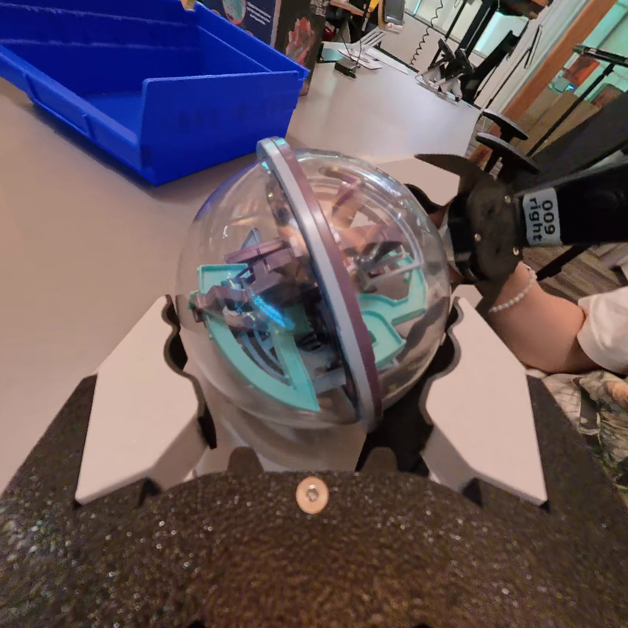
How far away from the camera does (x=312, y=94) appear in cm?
67.0

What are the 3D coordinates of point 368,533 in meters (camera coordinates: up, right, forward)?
(-0.038, 0.009, 0.045)

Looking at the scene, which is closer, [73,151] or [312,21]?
[73,151]

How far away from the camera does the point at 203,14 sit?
40.5 centimetres

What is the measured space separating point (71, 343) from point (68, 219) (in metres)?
0.13

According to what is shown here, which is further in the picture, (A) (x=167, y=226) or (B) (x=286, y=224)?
(A) (x=167, y=226)

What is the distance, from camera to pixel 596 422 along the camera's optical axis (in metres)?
0.27

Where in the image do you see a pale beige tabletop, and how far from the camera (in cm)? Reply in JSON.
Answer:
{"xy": [68, 237], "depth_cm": 22.6}

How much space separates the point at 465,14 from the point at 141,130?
5.41m

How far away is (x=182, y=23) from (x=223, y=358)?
564mm

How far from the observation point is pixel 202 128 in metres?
0.29

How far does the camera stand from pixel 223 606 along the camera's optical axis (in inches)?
1.50

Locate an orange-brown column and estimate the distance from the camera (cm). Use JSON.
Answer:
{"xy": [557, 51], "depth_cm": 263.2}

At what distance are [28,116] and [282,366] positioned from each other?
0.43m

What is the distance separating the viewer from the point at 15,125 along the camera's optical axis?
0.918 ft

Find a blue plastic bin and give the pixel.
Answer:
(136, 102)

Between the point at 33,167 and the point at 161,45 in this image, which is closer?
the point at 33,167

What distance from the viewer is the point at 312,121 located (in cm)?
56.0

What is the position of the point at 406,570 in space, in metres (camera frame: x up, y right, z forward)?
(-0.040, 0.014, 0.041)

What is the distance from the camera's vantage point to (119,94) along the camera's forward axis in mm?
375
